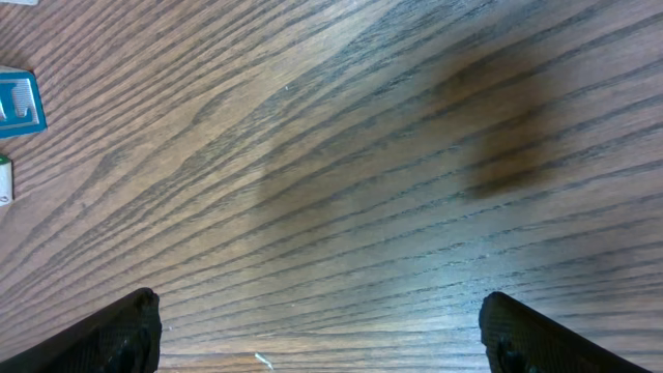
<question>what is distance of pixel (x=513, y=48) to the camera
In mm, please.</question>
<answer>Roughly 98 mm.</answer>
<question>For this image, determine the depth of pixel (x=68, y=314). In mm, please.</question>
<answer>Roughly 245 mm.</answer>
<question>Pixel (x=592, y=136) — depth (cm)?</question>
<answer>Roughly 10.0 cm.</answer>
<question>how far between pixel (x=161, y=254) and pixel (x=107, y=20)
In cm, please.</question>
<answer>Roughly 11.7 cm.</answer>
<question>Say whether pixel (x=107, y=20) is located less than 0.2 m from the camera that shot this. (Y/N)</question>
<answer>Y.</answer>
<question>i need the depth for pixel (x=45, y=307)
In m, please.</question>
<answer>Roughly 0.252 m.</answer>
